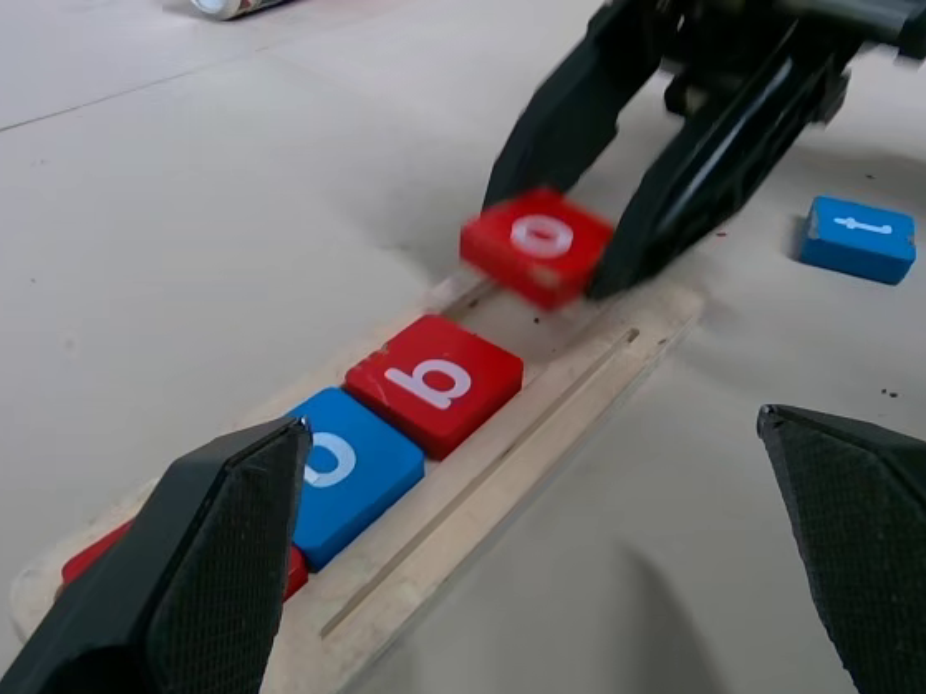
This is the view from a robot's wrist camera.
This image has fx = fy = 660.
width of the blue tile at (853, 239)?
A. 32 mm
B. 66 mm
A.
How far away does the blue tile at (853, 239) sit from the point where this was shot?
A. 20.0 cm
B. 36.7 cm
A.
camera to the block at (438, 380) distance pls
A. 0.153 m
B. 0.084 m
A.
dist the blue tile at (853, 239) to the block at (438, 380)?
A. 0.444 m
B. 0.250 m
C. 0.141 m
C.
